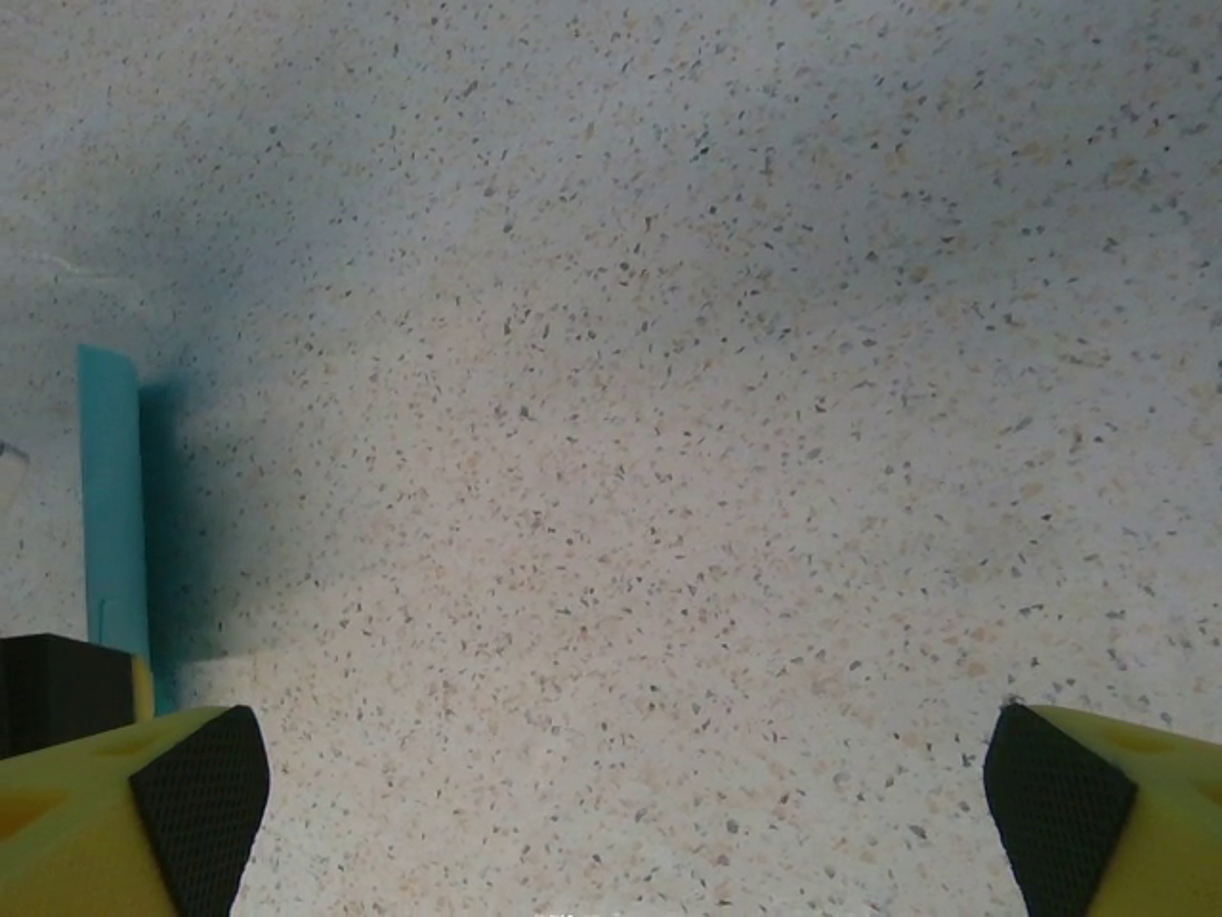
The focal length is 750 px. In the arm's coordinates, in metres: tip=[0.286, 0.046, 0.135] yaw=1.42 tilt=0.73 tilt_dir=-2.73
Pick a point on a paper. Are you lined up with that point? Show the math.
Paper: at (113, 509)
Going straight down, the gripper lands at: (823, 644)
Offset right in the image ≈ -0.274 m
Offset up in the image ≈ 0.048 m
Image right, in the arm's axes = (cos(yaw), sin(yaw)) = (cos(1.42), sin(1.42)) = (0.150, 0.989)
Image up, in the arm's axes = (-sin(yaw), cos(yaw)) = (-0.989, 0.150)
Move = offset right · image right + offset up · image up = -0.274 · (0.150, 0.989) + 0.048 · (-0.989, 0.150) = (-0.089, -0.264) m
Target = tip + move = (0.286, 0.046) + (-0.089, -0.264) = (0.197, -0.218) m
Length of the move = √((-0.089)² + (-0.264)²) = 0.279 m
Lined up (within 0.02 m)? 0.279 ≥ 0.02, so no
